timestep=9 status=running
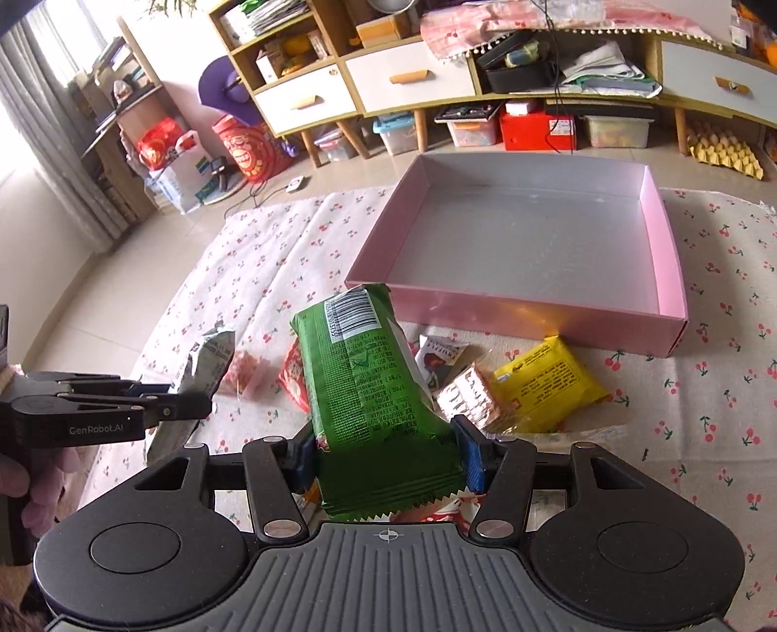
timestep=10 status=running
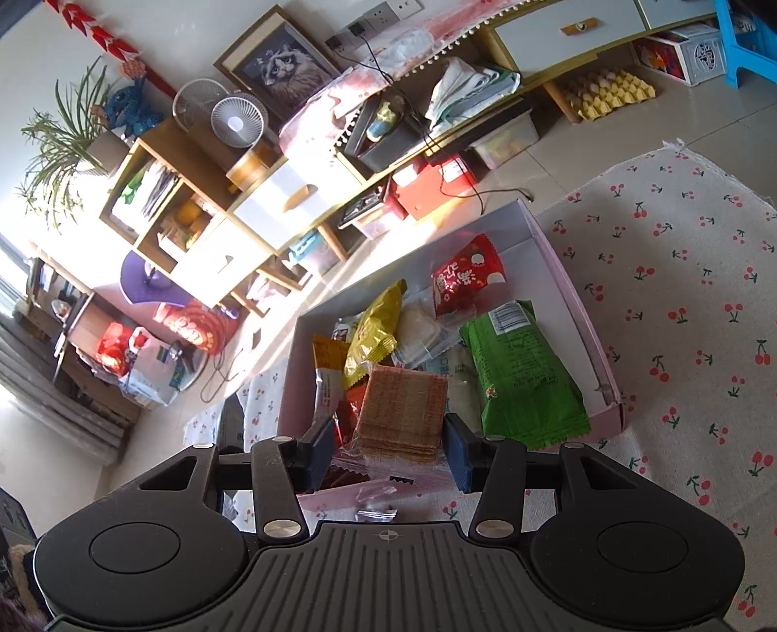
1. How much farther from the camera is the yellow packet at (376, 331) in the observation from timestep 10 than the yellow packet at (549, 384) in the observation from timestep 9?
0.055 meters
